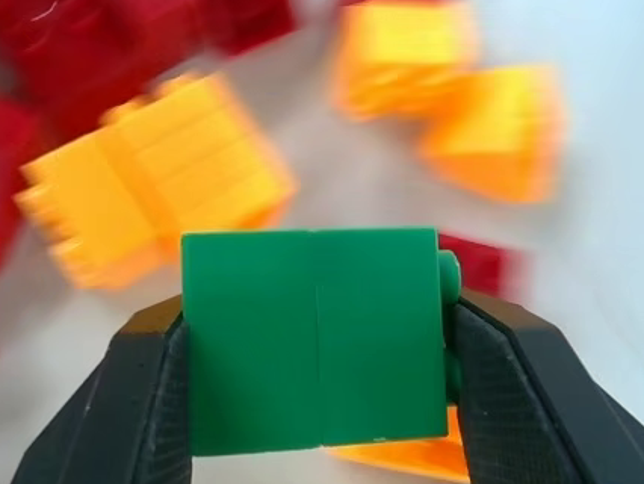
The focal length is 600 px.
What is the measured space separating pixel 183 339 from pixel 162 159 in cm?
6.6

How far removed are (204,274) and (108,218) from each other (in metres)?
0.054

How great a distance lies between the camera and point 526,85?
0.160 m

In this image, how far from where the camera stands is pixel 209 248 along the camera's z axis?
0.287 ft

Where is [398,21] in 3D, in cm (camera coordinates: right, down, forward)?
(2.0, -5.7, 15.7)

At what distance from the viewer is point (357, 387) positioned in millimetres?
87

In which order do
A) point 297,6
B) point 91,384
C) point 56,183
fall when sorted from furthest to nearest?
1. point 297,6
2. point 56,183
3. point 91,384

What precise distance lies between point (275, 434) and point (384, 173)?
0.326ft

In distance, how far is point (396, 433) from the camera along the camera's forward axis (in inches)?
3.44

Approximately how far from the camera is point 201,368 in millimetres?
85

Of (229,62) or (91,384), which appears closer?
(91,384)

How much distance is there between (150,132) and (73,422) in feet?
0.288

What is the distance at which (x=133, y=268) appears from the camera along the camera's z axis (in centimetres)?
13.8

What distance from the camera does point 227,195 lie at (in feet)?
0.451

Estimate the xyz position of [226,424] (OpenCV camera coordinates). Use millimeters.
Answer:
(-14, 26, 85)

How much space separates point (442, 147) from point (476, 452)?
0.316 feet

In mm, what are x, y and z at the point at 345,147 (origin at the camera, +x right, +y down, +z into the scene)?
(7, -27, 171)

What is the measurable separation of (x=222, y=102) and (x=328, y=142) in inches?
1.49

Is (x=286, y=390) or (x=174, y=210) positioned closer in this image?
(x=286, y=390)

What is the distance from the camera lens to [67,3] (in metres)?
0.152

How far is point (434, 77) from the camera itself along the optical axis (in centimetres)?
15.8

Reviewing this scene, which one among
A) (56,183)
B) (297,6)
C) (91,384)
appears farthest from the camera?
(297,6)

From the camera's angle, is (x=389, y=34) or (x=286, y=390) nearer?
(x=286, y=390)
